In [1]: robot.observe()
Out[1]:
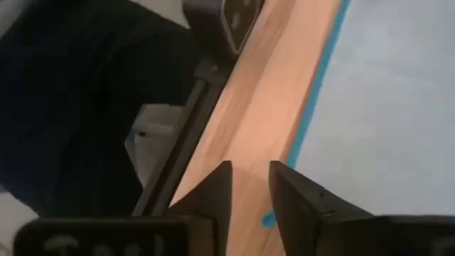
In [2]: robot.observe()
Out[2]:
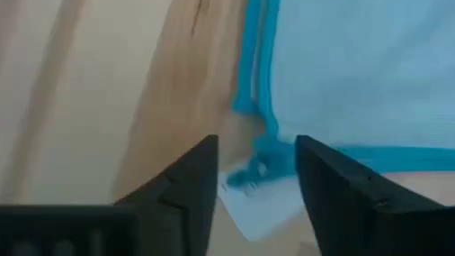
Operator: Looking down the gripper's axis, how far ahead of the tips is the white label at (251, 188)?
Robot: 14 millimeters.
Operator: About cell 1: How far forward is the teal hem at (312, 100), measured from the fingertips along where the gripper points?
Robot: 56 millimeters.
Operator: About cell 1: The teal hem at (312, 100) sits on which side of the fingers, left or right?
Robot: Right.
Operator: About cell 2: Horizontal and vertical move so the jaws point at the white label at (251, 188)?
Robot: Left 1 millimeter and down 31 millimeters.
